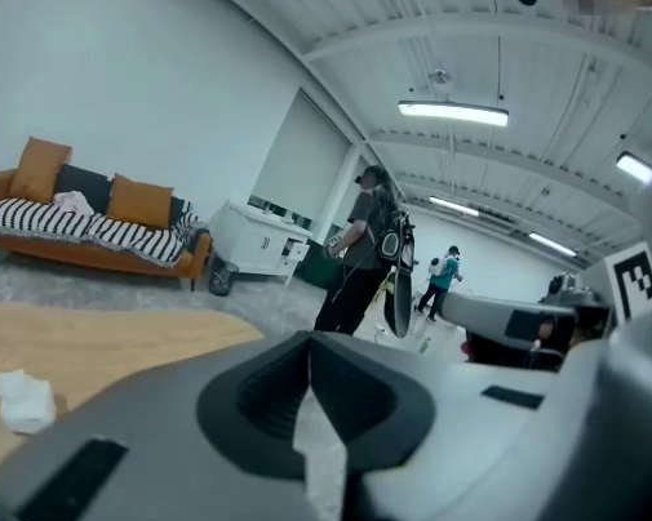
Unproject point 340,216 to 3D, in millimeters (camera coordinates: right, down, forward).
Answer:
(297, -908, 3911)

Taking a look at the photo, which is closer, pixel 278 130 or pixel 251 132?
pixel 251 132

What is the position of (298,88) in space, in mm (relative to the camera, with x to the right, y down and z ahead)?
(-307, -2157, 1885)

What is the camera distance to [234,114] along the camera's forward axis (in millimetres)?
1511

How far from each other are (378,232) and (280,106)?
75.44 inches

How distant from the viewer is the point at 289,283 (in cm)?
274.5

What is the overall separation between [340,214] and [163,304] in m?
3.37

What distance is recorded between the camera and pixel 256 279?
91.78 inches

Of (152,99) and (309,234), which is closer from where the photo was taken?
(152,99)

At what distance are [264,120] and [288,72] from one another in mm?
706

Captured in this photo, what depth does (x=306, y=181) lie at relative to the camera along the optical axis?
2.84m

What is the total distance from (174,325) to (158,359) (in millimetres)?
157

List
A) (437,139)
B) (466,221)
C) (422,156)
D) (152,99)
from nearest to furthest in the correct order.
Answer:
(152,99), (437,139), (422,156), (466,221)

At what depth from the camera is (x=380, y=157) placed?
358.3cm

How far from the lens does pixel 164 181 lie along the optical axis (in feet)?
4.38

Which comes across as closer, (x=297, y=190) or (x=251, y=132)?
(x=251, y=132)

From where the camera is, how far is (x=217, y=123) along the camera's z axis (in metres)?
1.44

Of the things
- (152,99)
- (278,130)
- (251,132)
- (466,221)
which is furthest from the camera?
(466,221)

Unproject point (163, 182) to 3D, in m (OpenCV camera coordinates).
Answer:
(-1.465, -0.678, 1.330)

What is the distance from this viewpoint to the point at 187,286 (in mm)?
1457

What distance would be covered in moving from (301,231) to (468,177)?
3.36 metres

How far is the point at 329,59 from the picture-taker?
64.99 inches

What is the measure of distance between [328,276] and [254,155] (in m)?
1.99
